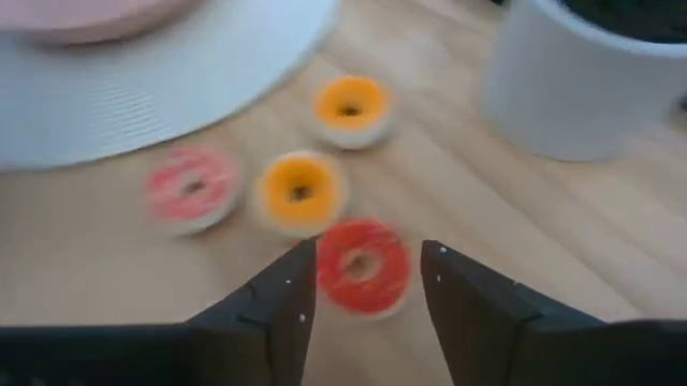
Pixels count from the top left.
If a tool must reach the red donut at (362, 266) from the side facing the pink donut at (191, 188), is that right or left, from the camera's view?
left
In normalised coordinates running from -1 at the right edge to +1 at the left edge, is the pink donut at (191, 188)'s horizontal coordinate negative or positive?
positive
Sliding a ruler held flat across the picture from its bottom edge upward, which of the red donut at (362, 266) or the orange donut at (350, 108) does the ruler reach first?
the red donut
